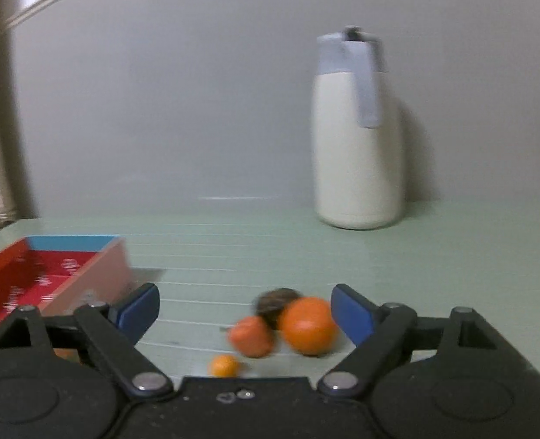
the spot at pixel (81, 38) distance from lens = 53 cm.
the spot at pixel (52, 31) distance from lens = 54 cm.
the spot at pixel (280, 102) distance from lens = 53 cm.
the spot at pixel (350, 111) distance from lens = 38 cm.
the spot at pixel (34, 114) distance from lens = 61 cm.
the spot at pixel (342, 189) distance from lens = 42 cm.
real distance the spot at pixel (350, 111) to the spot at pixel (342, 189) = 10 cm.
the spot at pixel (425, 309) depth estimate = 26 cm.
